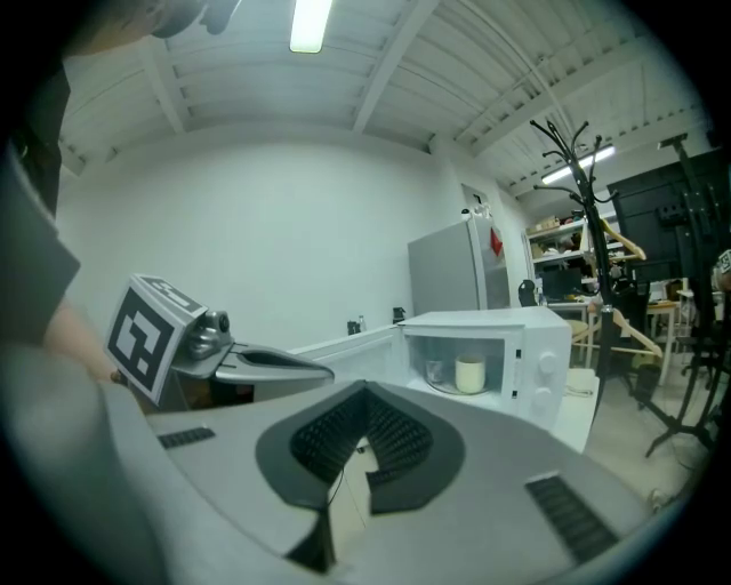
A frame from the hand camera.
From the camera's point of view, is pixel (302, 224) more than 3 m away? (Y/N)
N
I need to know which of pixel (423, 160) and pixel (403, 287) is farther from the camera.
pixel (423, 160)
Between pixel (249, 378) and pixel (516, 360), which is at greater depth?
pixel (516, 360)
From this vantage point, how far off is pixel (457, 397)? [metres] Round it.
0.39 m
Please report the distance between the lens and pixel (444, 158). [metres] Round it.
1.51 m
